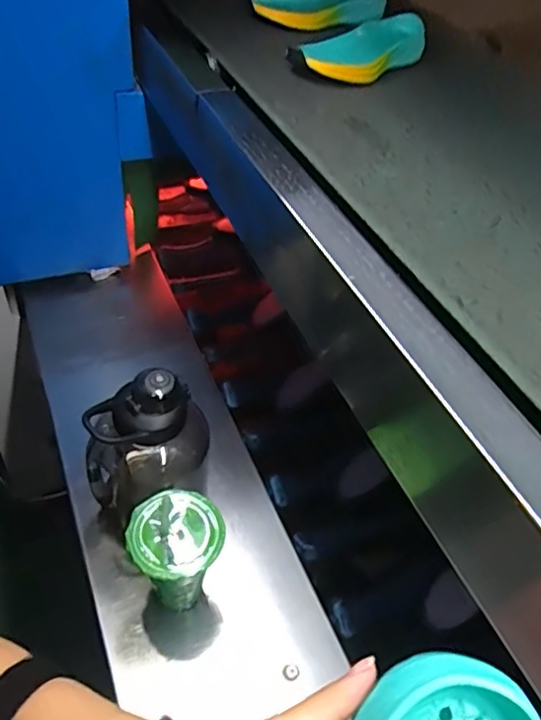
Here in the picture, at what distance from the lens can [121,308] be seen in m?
1.005

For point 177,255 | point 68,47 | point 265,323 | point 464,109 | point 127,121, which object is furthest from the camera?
point 177,255

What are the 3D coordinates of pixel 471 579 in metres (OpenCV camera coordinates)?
(0.253, 0.276, 0.745)

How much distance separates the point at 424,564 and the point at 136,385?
451 millimetres

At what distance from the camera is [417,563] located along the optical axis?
783mm

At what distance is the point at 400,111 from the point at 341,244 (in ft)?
0.983

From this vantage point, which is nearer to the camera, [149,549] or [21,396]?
[149,549]

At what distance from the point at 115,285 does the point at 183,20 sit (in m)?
0.434

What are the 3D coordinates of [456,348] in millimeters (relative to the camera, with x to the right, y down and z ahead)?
(123, -8, 394)

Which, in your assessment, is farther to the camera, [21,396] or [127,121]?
[21,396]

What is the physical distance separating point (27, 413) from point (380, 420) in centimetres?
79.9

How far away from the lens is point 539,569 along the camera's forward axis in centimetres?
72.7

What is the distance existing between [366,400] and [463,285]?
0.273m

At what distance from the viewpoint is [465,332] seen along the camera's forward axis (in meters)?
0.408

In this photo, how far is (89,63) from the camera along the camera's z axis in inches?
33.66

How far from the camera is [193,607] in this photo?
676mm

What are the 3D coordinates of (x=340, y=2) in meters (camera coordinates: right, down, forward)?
(0.097, -0.497, 0.829)

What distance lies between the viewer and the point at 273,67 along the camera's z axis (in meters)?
0.792

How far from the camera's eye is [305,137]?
589mm

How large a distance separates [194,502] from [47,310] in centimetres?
52.6

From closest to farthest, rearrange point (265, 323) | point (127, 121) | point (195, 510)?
point (195, 510)
point (127, 121)
point (265, 323)

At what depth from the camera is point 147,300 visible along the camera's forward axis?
42.47 inches

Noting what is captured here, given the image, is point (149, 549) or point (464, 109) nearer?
point (149, 549)
